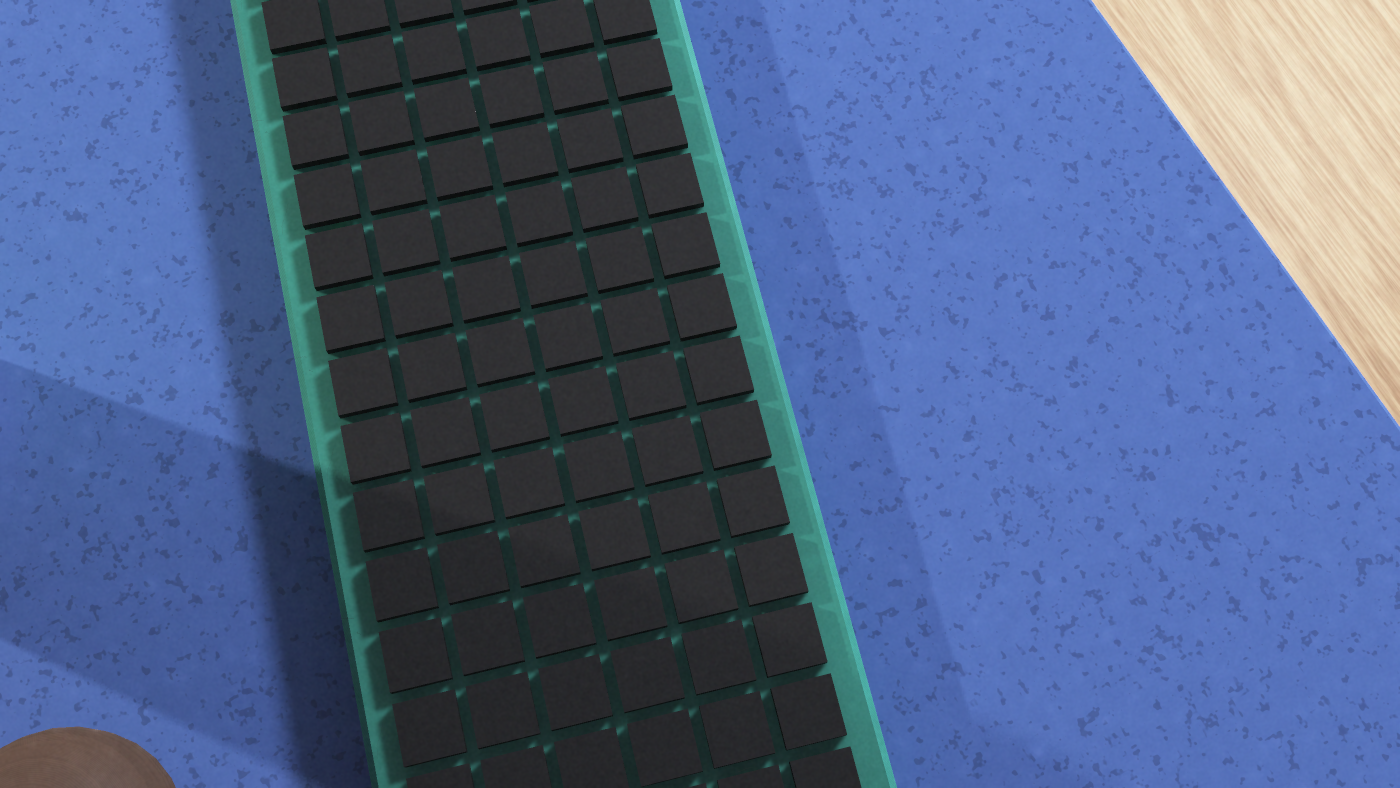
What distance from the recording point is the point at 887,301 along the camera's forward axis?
449 mm

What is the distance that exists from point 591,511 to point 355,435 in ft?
0.220

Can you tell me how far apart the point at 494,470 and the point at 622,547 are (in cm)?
4.1

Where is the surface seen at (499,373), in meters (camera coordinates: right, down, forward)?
(-0.055, -0.006, 0.422)

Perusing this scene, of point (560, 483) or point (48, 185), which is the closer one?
point (560, 483)

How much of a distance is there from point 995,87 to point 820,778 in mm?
214

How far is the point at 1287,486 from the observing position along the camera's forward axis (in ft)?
1.429

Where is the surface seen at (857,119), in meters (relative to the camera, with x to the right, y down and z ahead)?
(0.047, -0.083, 0.467)

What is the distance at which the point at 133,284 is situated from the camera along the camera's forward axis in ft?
1.463

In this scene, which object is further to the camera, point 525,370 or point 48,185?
point 48,185

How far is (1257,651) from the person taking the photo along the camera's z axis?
0.422 metres

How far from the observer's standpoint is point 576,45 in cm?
45.3

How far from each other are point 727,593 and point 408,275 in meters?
0.126

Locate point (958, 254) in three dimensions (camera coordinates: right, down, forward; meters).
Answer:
(0.076, -0.041, 0.454)

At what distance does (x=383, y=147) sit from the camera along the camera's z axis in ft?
1.452

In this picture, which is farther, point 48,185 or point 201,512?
point 48,185

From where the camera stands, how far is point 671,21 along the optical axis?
1.507 ft

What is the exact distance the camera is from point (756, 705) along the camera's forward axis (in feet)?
1.304

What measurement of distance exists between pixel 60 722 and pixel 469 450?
0.129m

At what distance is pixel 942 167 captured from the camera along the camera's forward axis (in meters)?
0.463

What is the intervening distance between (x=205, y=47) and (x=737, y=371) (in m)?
0.193
